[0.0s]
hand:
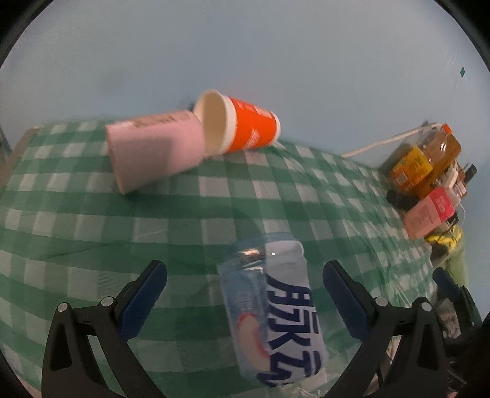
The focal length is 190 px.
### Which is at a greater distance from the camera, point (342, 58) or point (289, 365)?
Point (342, 58).

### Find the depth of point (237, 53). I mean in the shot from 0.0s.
Approximately 198 mm.

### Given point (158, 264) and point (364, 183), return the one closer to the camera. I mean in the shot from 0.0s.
Point (158, 264).

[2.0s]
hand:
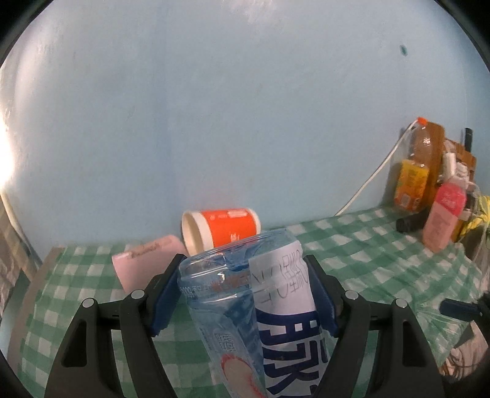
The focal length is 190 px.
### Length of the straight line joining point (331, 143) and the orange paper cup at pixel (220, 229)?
Approximately 267 mm.

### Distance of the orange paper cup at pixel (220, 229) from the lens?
Approximately 265 mm.

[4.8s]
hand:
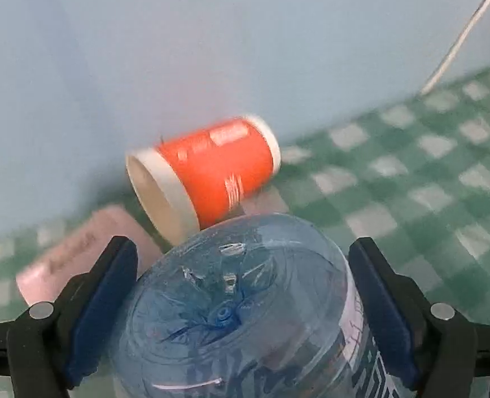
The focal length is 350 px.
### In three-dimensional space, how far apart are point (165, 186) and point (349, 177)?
Approximately 168 mm.

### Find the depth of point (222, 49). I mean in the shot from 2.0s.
Approximately 217 mm.

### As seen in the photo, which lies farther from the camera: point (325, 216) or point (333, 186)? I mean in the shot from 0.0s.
Point (333, 186).

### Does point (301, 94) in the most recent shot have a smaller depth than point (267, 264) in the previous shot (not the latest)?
No.

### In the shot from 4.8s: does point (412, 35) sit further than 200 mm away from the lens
Yes.

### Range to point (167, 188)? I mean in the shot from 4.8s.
Approximately 234 mm.

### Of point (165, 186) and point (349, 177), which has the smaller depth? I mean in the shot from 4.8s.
Point (165, 186).

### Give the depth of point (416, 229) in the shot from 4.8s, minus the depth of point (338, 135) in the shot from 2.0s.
-64 mm.

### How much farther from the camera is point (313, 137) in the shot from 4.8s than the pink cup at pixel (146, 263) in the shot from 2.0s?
153 mm.

